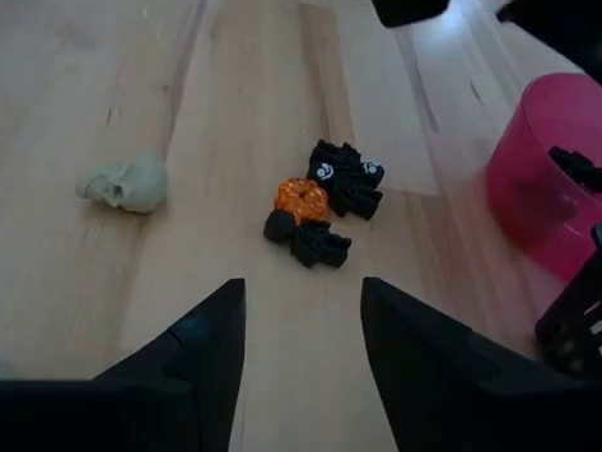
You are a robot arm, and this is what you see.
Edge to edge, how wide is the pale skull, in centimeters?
Roughly 2 cm
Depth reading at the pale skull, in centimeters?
Roughly 16 cm
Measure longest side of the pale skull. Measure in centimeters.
Roughly 3 cm
